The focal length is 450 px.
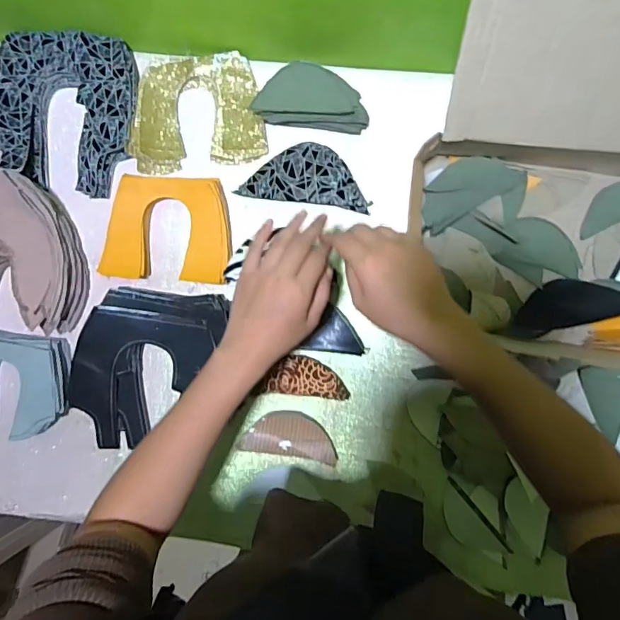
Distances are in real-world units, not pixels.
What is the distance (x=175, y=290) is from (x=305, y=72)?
0.993ft

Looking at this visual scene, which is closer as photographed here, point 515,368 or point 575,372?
point 515,368

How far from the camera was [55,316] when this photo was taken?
543 mm

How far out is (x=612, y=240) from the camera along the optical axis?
0.528 meters

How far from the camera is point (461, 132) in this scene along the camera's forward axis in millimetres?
434

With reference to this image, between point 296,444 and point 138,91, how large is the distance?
47.6 centimetres

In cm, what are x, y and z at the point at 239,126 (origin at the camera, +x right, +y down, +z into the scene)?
(-8.7, -22.8, 56.3)

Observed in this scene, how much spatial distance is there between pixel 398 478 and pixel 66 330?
1.480ft

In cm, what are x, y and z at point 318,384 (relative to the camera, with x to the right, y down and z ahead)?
(1.1, 8.9, 53.9)

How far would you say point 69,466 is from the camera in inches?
22.88

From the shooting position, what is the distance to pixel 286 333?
397 millimetres

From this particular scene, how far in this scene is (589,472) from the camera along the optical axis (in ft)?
1.064

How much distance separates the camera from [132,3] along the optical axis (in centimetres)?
50.6

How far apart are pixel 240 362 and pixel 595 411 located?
0.408 metres

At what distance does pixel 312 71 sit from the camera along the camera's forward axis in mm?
526

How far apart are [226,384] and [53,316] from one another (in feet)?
0.916

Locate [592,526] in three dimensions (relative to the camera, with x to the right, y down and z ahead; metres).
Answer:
(0.207, 0.158, 0.332)

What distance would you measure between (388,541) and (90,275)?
0.468m

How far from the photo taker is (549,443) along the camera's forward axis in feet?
1.115

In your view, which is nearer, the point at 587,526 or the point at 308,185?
the point at 587,526

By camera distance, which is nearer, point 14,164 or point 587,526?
point 587,526
